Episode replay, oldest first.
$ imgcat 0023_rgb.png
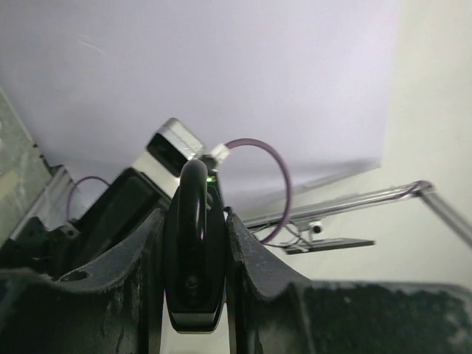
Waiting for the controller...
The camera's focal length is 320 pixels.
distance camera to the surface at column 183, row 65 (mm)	695
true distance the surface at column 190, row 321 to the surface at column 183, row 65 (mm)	664
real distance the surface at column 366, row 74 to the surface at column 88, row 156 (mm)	720
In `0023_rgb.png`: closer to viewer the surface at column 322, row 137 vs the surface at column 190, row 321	surface at column 190, row 321
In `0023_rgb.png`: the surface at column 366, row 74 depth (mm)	805
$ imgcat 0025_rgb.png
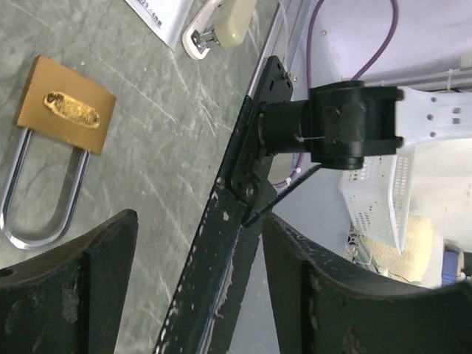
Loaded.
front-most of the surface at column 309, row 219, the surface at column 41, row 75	surface at column 41, row 75
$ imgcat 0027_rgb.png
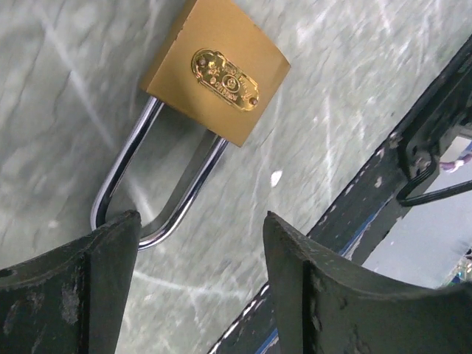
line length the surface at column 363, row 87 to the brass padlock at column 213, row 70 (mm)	133
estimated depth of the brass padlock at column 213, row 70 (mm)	123
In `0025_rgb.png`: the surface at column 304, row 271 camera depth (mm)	83
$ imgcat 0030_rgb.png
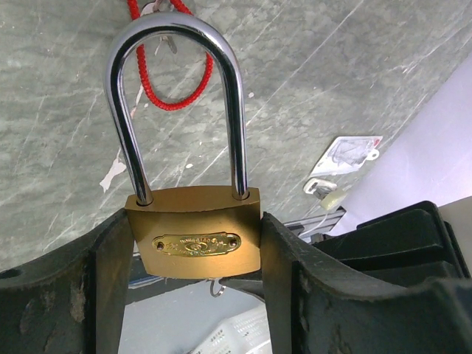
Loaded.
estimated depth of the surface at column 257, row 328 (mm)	853
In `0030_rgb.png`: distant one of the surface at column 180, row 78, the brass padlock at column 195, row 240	surface at column 180, row 78
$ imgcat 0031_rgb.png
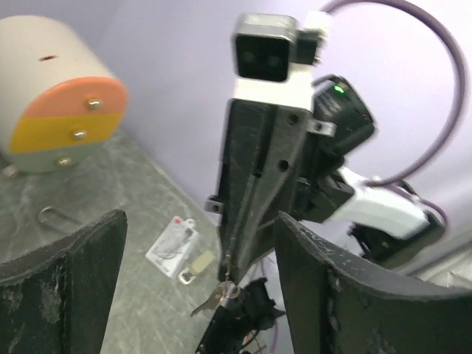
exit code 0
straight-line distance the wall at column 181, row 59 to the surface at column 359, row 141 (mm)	643
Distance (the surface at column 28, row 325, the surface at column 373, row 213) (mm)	432
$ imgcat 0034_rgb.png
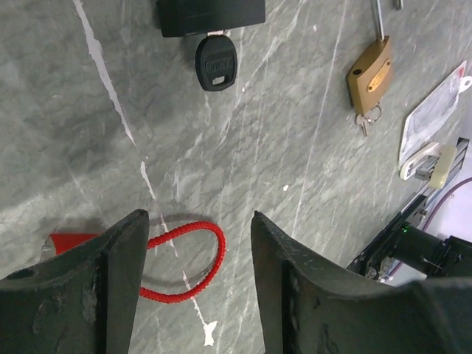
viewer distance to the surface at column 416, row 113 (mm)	428
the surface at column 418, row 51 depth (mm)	375
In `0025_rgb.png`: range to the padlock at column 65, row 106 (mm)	192
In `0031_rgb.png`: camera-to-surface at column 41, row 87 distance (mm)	464
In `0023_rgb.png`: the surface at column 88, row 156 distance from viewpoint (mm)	783
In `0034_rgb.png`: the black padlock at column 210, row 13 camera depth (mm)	147
